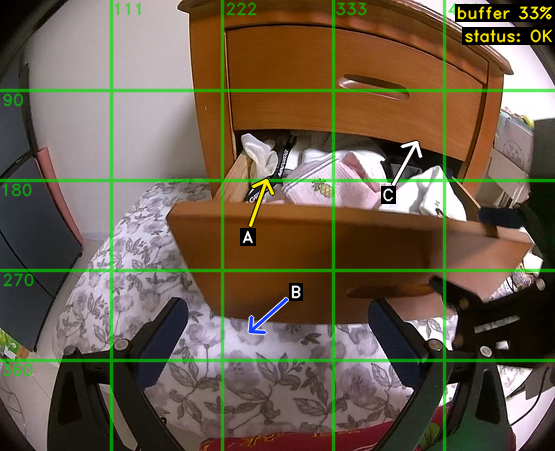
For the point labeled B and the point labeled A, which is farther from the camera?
point labeled B
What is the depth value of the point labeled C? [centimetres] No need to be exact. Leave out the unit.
24
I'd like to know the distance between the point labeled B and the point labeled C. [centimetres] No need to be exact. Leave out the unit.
40
